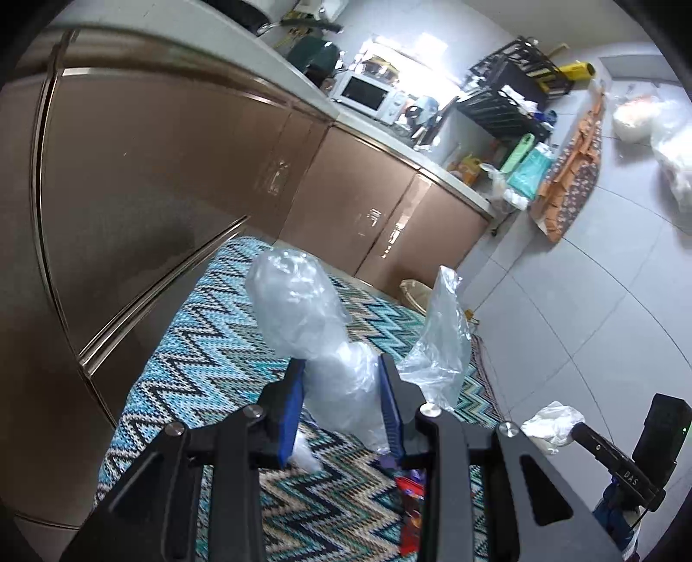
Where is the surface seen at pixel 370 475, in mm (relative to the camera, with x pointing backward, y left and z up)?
(-245, -31, -207)

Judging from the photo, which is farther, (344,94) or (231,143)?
(344,94)

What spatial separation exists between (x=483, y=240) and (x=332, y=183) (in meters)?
0.80

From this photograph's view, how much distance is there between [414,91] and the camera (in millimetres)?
1375

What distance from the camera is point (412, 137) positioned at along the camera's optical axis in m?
1.41

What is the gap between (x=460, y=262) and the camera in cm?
130.8

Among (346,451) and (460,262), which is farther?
(460,262)

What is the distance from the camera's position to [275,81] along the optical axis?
0.34 m

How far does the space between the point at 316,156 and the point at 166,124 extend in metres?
1.02

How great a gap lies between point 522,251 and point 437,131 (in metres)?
0.98

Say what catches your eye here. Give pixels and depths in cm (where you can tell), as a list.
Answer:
- rug (182, 359): 24.6 cm
- clear bag (303, 311)

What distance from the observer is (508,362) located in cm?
88.0

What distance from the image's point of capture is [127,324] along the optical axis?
0.29 meters

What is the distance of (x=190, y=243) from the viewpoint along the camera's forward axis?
0.42m

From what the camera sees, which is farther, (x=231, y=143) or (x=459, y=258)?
(x=459, y=258)

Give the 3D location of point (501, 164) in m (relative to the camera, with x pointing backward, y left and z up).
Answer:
(-1.157, -0.879, 0.697)

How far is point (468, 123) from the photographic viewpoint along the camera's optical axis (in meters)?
1.37

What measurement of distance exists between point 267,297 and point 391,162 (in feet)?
3.90
